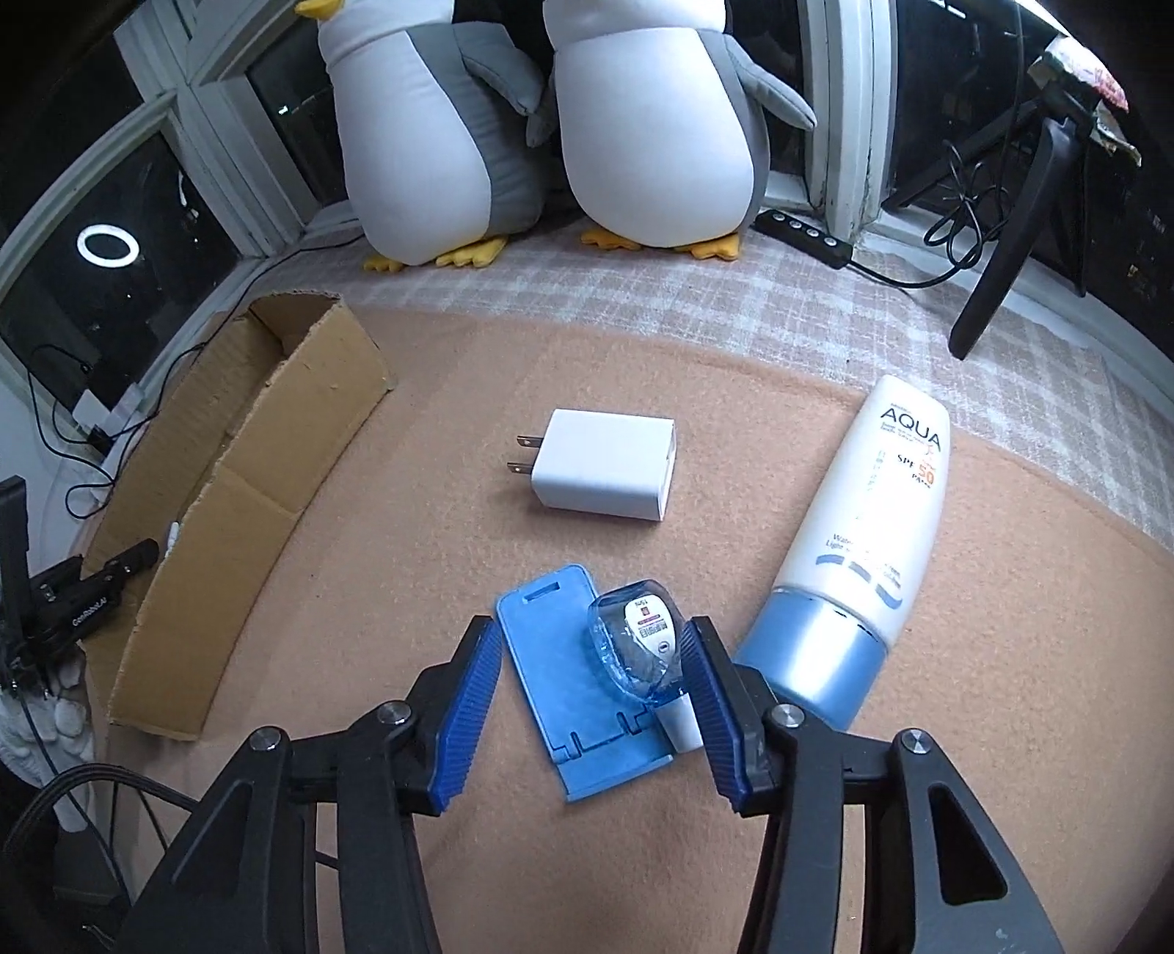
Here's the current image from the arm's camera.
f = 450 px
Up or down: where is the blue plastic stand seen at <580, 690> in the image relative to the white charger? -> down
Tell me whether the blue plastic stand seen at <580, 690> is left or right of the AQUA sunscreen tube in the image. -> left
Which way along the image's horizontal axis does the white charger need to go to meet the AQUA sunscreen tube? Reply with left or right. -> right
Is the white charger too wide to fit between gripper fingers opened all the way to 0.12 meters? -> No.
Direction in the image for moving the AQUA sunscreen tube to the blue plastic stand seen at <580, 690>? Answer up or down. -> down
